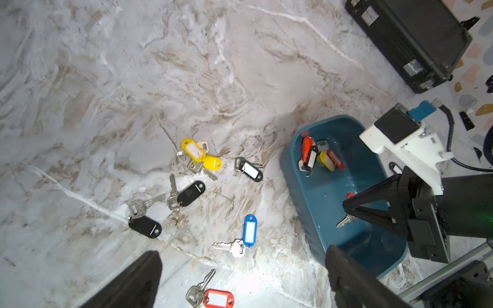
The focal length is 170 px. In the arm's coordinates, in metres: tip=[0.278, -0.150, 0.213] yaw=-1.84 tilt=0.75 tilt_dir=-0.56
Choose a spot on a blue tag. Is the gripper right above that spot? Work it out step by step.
Blue tag: pixel (250, 230)
Where the gripper would land: (213, 224)
Gap right in the image ≈ 0.062 m
Gap up in the image ≈ -0.010 m
Image right, in the arm's axes = (cos(yaw), sin(yaw)) = (cos(-1.84), sin(-1.84)) = (-0.266, -0.964)
Image up, in the arm's axes = (-sin(yaw), cos(yaw)) = (0.964, -0.266)
Move = gap right * image right + gap up * image up = 0.062 * (-0.266, -0.964) + (-0.010) * (0.964, -0.266) = (-0.026, -0.057) m
Goal = tip + move = (0.278, -0.150) + (-0.026, -0.057) = (0.252, -0.207) m
Distance to move = sqrt((-0.026)^2 + (-0.057)^2) = 0.063 m
Lined up (within 0.02 m)? 0.063 >= 0.02, so no
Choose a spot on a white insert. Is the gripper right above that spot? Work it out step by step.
White insert: pixel (249, 169)
Where the gripper would land: (213, 224)
Gap right in the image ≈ 0.061 m
Gap up in the image ≈ 0.087 m
Image right, in the arm's axes = (cos(yaw), sin(yaw)) = (cos(-1.84), sin(-1.84)) = (-0.266, -0.964)
Image up, in the arm's axes = (-sin(yaw), cos(yaw)) = (0.964, -0.266)
Move = gap right * image right + gap up * image up = 0.061 * (-0.266, -0.964) + 0.087 * (0.964, -0.266) = (0.068, -0.082) m
Goal = tip + move = (0.278, -0.150) + (0.068, -0.082) = (0.346, -0.232) m
Distance to move = sqrt(0.068^2 + (-0.082)^2) = 0.107 m
Lined up (within 0.02 m)? 0.107 >= 0.02, so no
